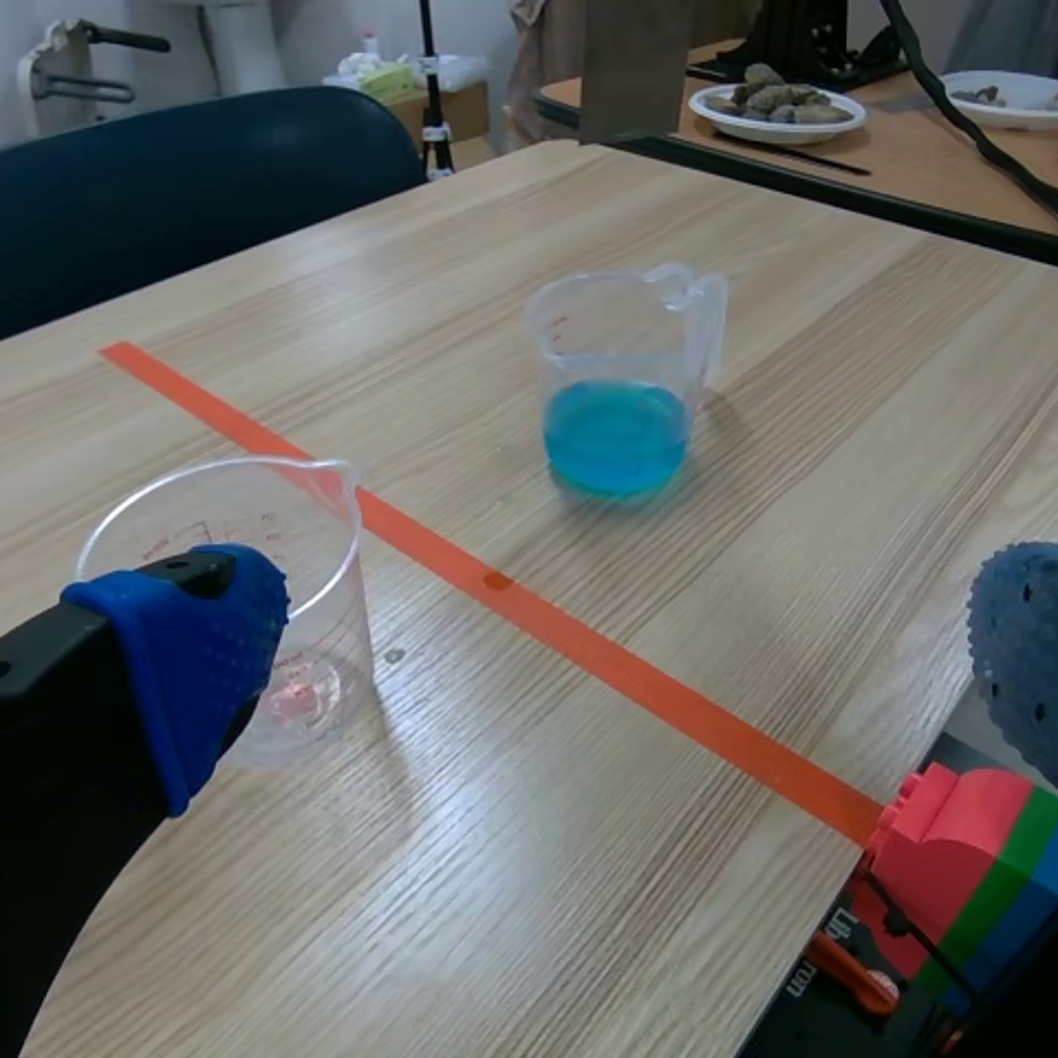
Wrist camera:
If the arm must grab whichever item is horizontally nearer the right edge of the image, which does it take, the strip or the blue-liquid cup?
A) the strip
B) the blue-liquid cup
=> A)
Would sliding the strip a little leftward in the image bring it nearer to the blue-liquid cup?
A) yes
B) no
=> A)
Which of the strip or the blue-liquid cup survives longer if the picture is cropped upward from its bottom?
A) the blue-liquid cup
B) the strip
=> A)
